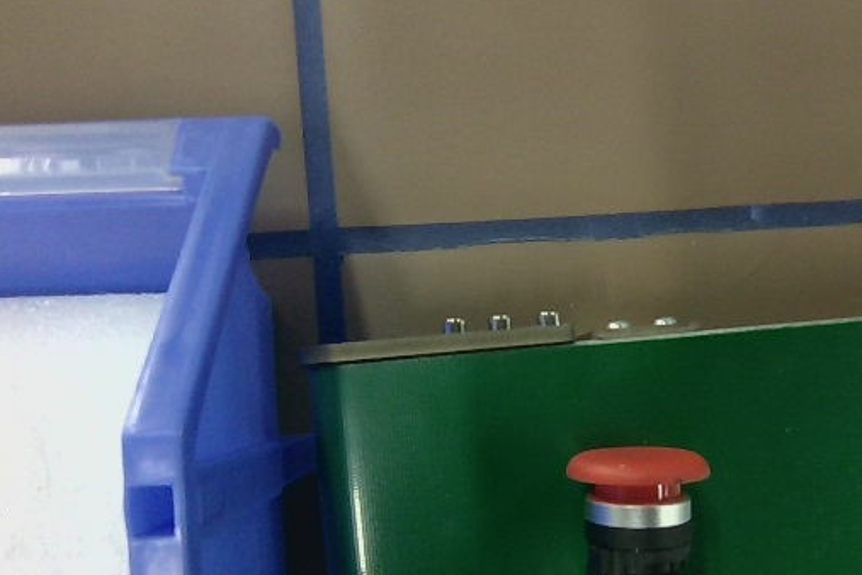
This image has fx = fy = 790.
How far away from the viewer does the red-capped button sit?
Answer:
21 cm
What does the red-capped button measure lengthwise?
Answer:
4 cm
